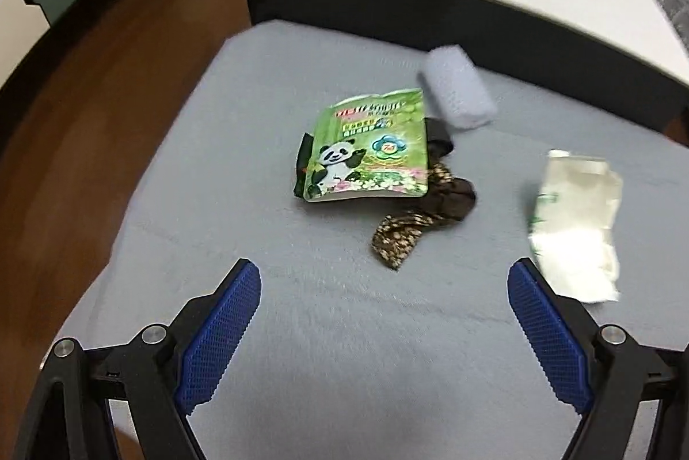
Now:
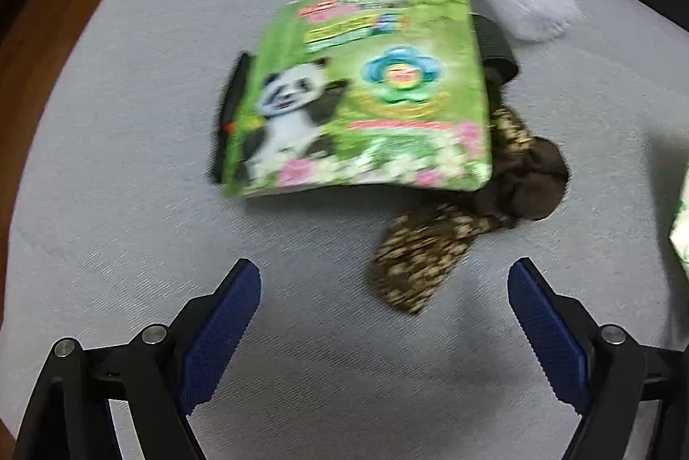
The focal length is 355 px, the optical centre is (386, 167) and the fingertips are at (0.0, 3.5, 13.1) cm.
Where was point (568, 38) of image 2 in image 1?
[492, 124]
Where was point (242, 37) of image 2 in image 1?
[299, 122]
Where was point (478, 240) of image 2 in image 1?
[427, 228]
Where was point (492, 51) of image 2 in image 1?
[432, 136]
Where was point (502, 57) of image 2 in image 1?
[438, 139]
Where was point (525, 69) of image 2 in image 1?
[459, 145]
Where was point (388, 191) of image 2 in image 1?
[382, 200]
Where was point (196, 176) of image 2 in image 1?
[282, 193]
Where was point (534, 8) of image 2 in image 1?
[463, 111]
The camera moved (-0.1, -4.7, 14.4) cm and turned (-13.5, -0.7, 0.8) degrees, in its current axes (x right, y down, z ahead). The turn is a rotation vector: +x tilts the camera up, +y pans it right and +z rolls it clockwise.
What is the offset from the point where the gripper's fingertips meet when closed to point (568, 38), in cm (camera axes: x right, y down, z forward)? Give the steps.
Match in image 1: (492, 124)
Lens distortion: too large to triangulate
Depth ≈ 18.6 cm
Right of the camera ≈ 11.2 cm
Down from the camera ≈ -7.9 cm
Offset = (right, down, depth) − fingertips = (11.2, -7.9, 18.6) − (0.0, 3.5, 13.1) = (11.2, -11.4, 5.5) cm
Would closing now pinch that exact spot? no
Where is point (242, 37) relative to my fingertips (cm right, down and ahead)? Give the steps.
Match in image 1: (299, 122)
Lens distortion: too large to triangulate
Depth ≈ 16.7 cm
Right of the camera ≈ -7.6 cm
Down from the camera ≈ -6.9 cm
Offset = (right, down, depth) − fingertips = (-7.6, -6.9, 16.7) − (0.0, 3.5, 13.1) = (-7.6, -10.4, 3.6) cm
Would closing now pinch that exact spot? no
